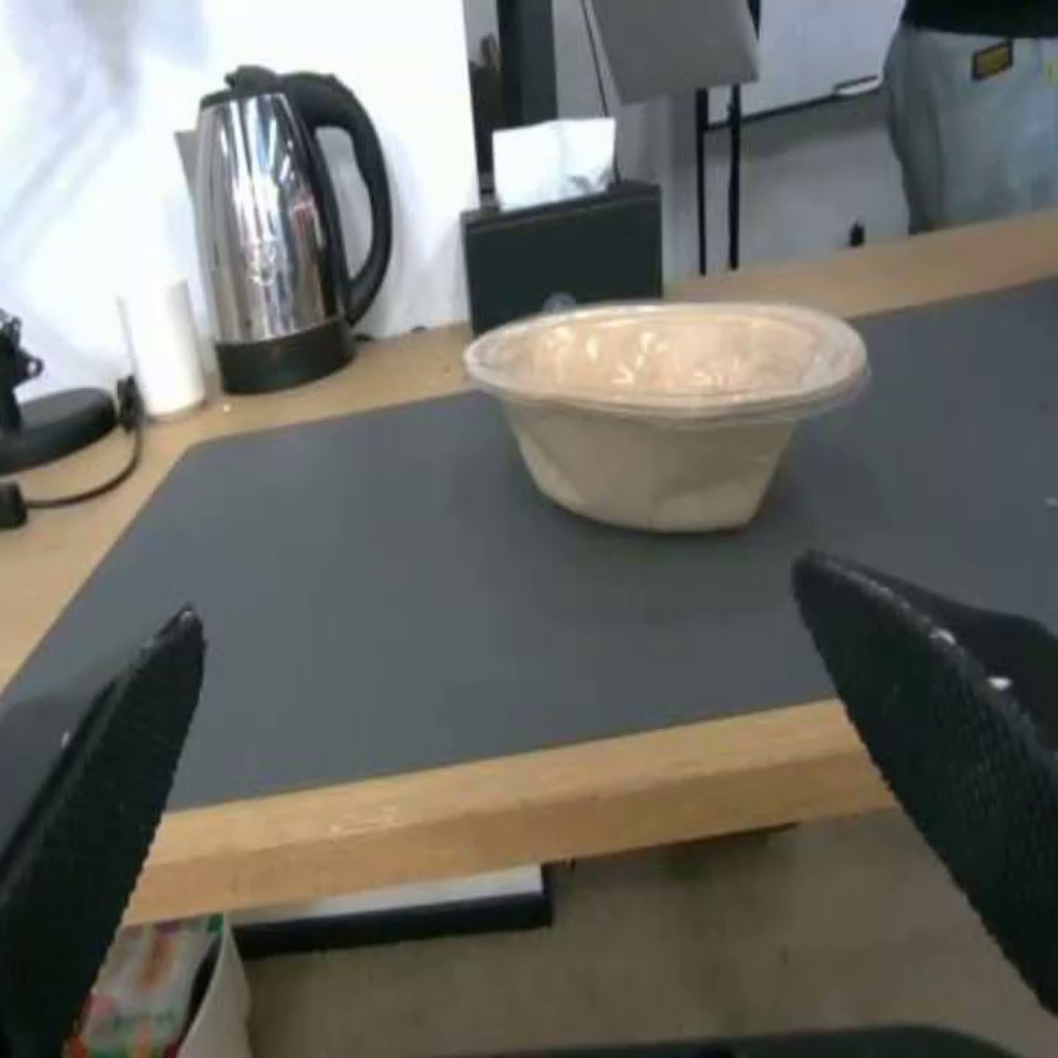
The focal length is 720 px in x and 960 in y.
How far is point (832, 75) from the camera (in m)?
2.194
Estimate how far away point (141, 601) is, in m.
0.371
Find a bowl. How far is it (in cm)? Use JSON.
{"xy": [667, 404], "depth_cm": 28.9}
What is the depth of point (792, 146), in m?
2.357
